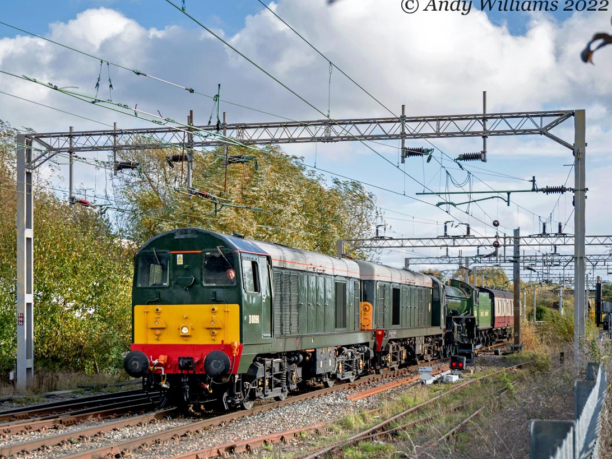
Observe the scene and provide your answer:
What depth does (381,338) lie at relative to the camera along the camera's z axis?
22806 millimetres

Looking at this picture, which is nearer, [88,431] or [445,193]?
[88,431]

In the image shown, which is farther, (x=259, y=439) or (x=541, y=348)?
(x=541, y=348)

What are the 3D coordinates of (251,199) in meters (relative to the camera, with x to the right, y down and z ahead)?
(-2.79, -1.55, 35.13)

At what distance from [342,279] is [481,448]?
10100mm

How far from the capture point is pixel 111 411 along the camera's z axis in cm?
1459

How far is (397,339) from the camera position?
1009 inches

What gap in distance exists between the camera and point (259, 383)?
1537 centimetres

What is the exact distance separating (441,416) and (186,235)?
6.57 m

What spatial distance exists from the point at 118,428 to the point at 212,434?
69.2 inches

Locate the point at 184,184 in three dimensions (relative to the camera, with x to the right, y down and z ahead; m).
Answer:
(-6.62, -2.43, 37.29)

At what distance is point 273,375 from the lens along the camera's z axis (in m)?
16.4

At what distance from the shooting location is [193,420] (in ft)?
45.4

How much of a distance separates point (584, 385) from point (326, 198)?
3314 centimetres

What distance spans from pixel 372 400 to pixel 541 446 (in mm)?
11882

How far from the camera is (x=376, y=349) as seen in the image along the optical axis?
2294 centimetres

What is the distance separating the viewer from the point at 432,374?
23.5m

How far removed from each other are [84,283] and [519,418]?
15596 mm

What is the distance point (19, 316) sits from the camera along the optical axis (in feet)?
63.0

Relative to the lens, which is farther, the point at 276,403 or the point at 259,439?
the point at 276,403

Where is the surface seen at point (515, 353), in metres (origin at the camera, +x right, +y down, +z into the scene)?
(10.93, 6.45, 35.75)

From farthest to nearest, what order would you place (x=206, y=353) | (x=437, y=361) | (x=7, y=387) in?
(x=437, y=361)
(x=7, y=387)
(x=206, y=353)

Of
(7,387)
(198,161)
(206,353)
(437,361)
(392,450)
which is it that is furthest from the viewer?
(198,161)
